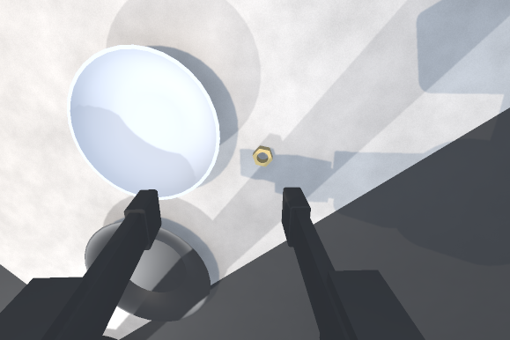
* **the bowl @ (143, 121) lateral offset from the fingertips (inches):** left by 3.1
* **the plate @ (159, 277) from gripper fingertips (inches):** 8.9
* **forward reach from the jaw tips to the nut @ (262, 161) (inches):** 3.7
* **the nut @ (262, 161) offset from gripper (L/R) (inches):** right by 1.3
